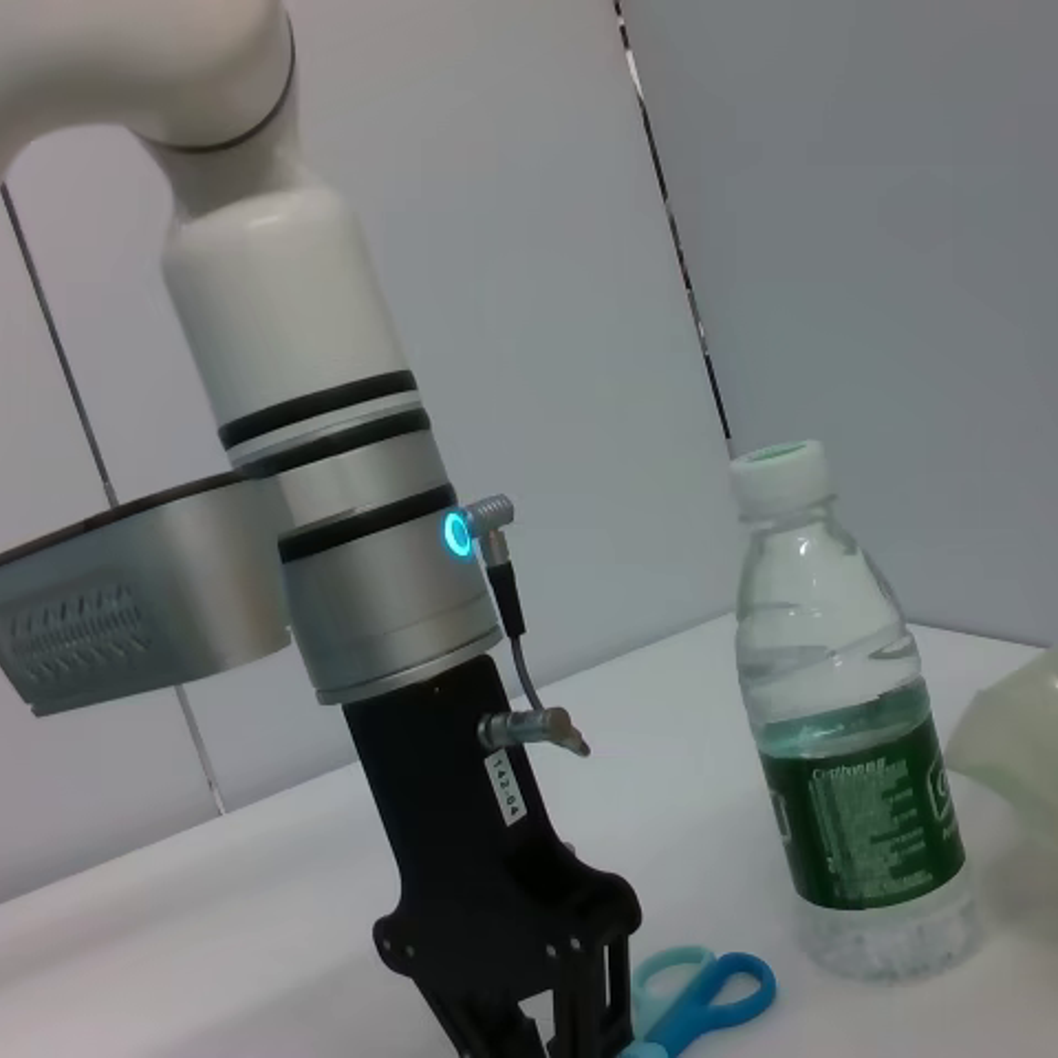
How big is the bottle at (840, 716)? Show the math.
Physical size ≈ 17.8 cm
Edge pixels: (777, 449), (902, 979)
Apparent size = √((902 - 777)² + (979 - 449)²) = 545 px
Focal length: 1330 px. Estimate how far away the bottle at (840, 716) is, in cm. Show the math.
Distance = focal length × physical size / apparent size = 1330 × 17.8 / 545 = 43.4 cm
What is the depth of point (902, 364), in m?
0.745
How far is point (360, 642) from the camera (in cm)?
36.1
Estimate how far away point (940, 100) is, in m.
0.652
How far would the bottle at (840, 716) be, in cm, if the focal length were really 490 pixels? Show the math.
Distance = focal length × physical size / apparent size = 490 × 17.8 / 545 = 16.0 cm
